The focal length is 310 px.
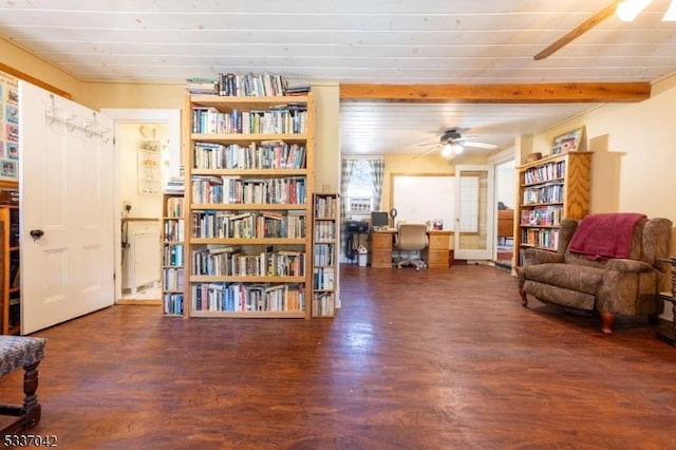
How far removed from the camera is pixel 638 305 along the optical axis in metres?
2.59

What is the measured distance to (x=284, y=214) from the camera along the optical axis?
3033mm

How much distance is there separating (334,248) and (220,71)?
79.0 inches

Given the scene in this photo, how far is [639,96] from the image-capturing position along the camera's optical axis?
310cm

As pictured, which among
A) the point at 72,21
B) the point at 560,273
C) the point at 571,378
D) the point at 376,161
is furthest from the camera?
the point at 376,161

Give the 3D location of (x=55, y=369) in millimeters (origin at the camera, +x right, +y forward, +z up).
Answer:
(-1734, 1904, -885)

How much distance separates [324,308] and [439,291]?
184cm

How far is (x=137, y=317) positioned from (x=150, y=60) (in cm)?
232

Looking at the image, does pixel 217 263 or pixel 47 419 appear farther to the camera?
pixel 217 263

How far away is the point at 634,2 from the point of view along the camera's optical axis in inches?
59.4

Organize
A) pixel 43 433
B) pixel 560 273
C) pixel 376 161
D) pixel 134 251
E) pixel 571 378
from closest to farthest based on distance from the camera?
pixel 43 433
pixel 571 378
pixel 560 273
pixel 134 251
pixel 376 161

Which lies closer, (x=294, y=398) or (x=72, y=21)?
(x=294, y=398)

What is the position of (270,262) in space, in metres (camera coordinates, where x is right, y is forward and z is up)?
(-0.63, 2.89, -0.35)

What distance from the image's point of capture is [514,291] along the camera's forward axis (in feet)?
13.3

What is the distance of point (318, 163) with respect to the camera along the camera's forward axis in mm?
3158

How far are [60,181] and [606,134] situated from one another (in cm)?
559

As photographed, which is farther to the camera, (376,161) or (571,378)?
(376,161)

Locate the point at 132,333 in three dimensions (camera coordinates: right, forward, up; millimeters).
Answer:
(-1647, 2486, -868)

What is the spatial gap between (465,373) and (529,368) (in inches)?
17.4

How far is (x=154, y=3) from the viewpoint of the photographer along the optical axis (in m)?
2.01

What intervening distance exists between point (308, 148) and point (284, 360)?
1771 mm

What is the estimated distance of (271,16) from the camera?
6.94 feet

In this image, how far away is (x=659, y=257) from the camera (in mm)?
2705
